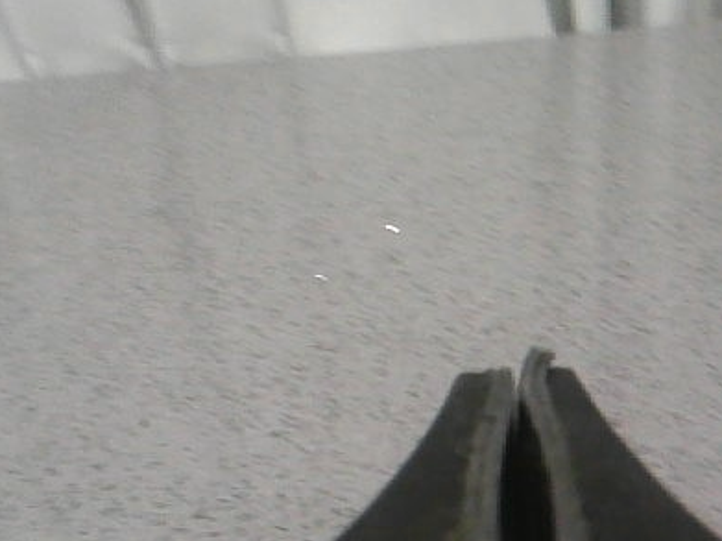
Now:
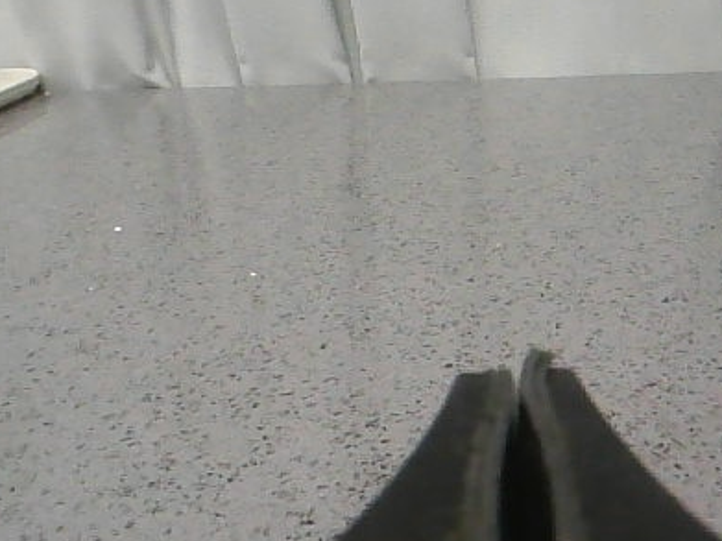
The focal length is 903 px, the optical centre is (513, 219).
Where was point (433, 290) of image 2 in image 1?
[250, 330]
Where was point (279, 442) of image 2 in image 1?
[95, 534]
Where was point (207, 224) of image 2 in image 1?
[1, 265]
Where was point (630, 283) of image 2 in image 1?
[447, 302]
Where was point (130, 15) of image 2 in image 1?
out of view
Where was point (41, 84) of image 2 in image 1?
out of view
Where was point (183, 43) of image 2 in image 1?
out of view
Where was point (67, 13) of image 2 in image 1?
out of view
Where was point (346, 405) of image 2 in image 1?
[163, 481]
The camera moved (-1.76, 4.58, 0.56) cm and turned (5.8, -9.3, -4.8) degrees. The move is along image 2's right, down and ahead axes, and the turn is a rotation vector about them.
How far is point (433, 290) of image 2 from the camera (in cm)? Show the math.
In image 1: (250, 330)
Lens distortion: small
Without the rotation = (250, 330) rotated by (-5.8, 9.3, 4.8) degrees = (388, 403)
Parallax in y = 403 − 290 = 113 px
Pixels from centre = 403 − 219 = 184 px
Depth = (focal length × move down − pixels from centre × move ahead) / parallax = (903 × 4.58 − 184 × 0.56) / 113 = (4135.74 − 103.04) / 113 = 4032.7 / 113 = 35.7 cm
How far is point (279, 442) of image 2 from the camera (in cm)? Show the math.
In image 1: (95, 534)
Lens distortion: small
Without the rotation = (95, 534) rotated by (-5.8, 9.3, 4.8) degrees = (222, 587)
Parallax in y = 587 − 442 = 145 px
Pixels from centre = 587 − 219 = 368 px
Depth = (focal length × move down − pixels from centre × move ahead) / parallax = (903 × 4.58 − 368 × 0.56) / 145 = (4135.74 − 206.08) / 145 = 3929.66 / 145 = 27.1 cm
